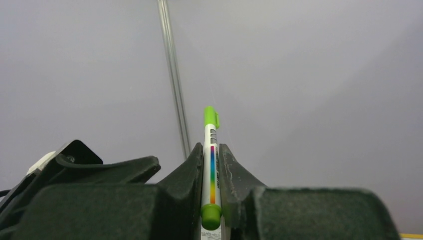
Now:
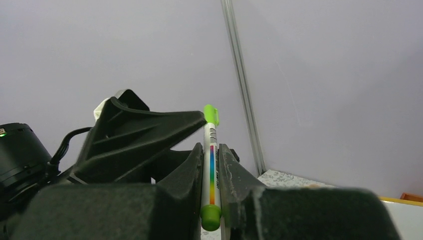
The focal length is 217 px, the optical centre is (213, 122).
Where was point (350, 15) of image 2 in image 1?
[278, 69]
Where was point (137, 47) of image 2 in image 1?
[68, 74]
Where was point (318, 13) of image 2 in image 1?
[253, 64]
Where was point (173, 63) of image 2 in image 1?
[110, 96]
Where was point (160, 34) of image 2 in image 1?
[97, 63]
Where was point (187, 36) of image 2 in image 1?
[127, 70]
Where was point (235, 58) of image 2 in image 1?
[176, 96]
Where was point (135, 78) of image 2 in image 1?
[61, 108]
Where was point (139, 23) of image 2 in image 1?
[74, 49]
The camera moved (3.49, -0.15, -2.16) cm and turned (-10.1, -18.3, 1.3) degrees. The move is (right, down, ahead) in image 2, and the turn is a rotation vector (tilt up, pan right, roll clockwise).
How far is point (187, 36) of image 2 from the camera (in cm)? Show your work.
Match in image 1: (127, 70)
Lens distortion: small
With the camera's turn undone = (127, 70) rotated by (10.1, 18.3, -1.3) degrees = (196, 34)
Parallax in x = 196 - 187 = 9 px, too small to triangulate
Estimated depth ~ 78.5 cm
